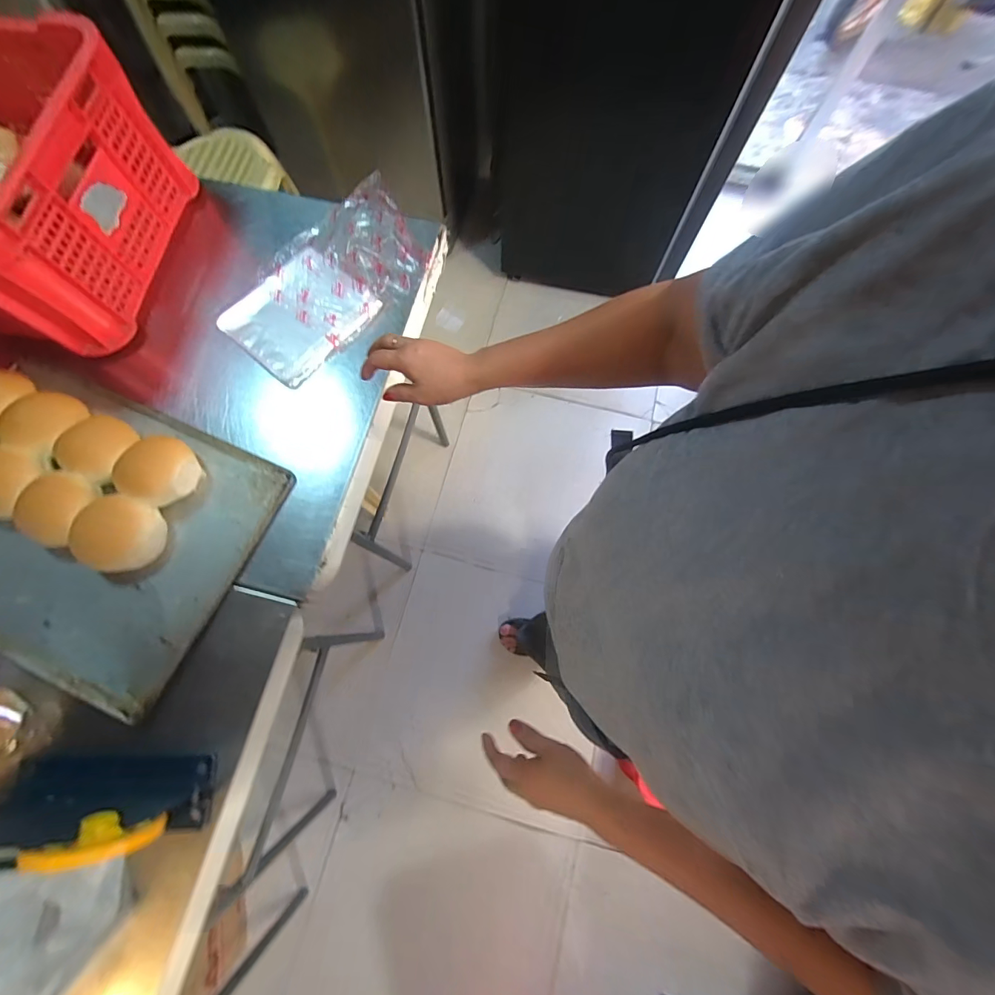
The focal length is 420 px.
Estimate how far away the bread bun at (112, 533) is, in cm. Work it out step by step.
Opposite edges: (68, 533), (168, 533)
Real size ≈ 12.0 cm
Size in the image = 168 − 68 = 100 px
Distance = focal length × real size ÷ size in the image = 420 × 12.0 ÷ 100 = 50.4 cm
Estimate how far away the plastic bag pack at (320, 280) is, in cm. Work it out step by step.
Opposite edges: (245, 352), (405, 220)
Real size ≈ 30.5 cm
Size in the image = √((405 − 245)² + (352 − 220)²) = 207 px
Distance = focal length × real size ÷ size in the image = 420 × 30.5 ÷ 207 = 61.9 cm
